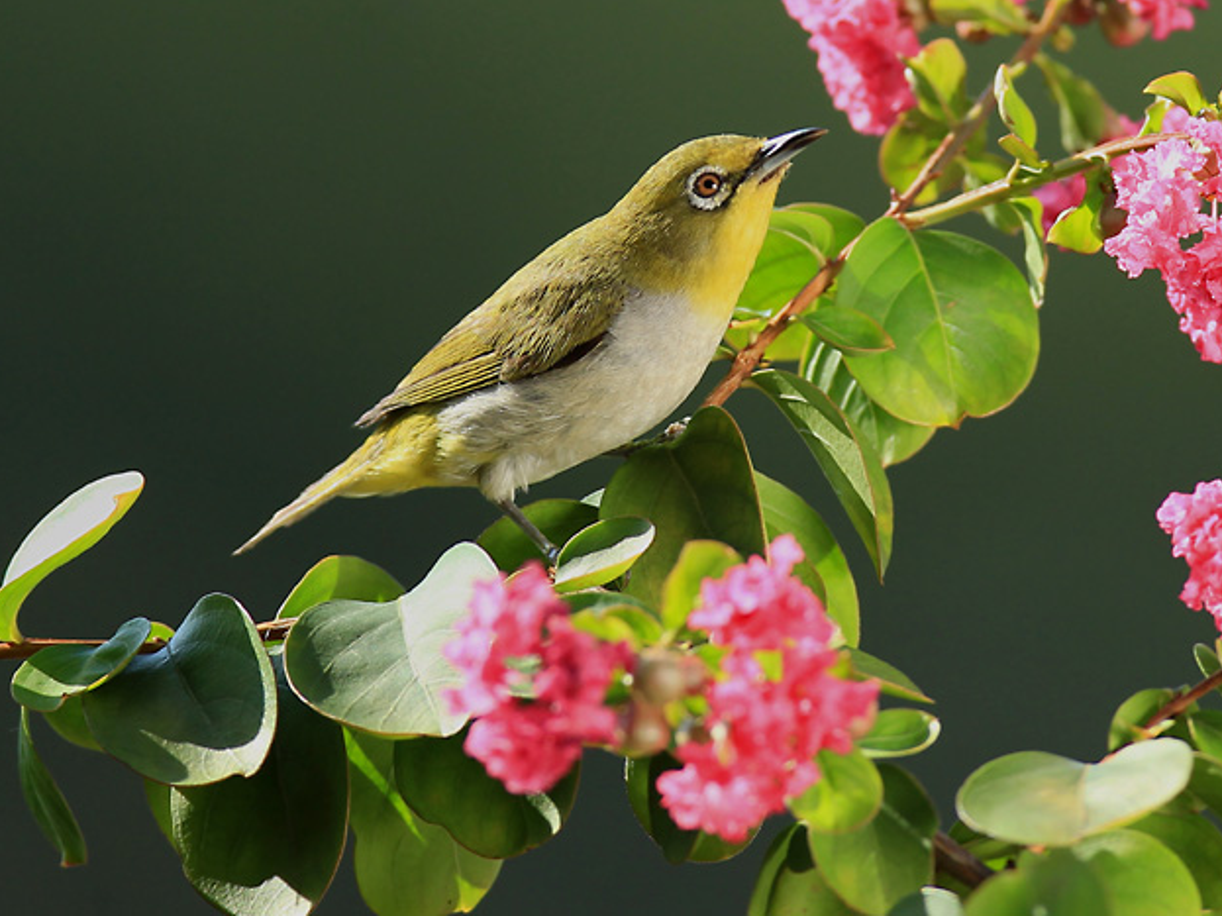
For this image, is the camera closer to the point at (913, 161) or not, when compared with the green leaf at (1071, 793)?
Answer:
No.
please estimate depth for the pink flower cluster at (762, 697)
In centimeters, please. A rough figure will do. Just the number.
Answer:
32
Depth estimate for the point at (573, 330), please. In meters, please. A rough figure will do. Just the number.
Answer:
0.51
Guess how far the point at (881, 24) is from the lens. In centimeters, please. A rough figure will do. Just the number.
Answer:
44
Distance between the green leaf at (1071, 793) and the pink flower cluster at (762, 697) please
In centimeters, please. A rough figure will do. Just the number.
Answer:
6
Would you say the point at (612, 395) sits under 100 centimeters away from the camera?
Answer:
Yes.
